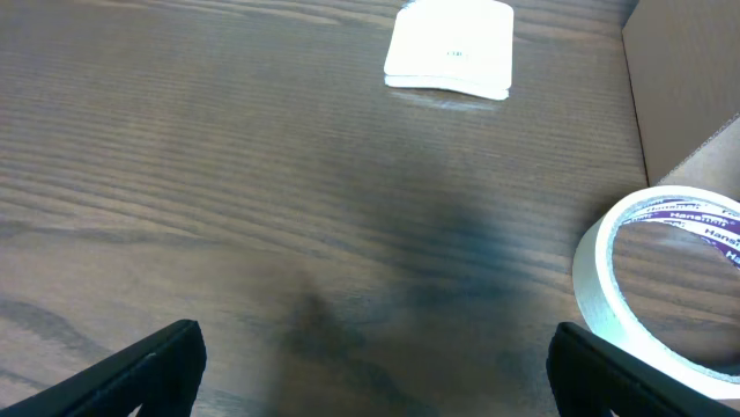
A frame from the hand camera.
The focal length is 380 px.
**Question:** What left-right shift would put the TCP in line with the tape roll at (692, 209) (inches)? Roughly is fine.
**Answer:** Right 6 in

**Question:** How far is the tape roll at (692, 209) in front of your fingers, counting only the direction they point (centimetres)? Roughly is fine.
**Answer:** 9 cm

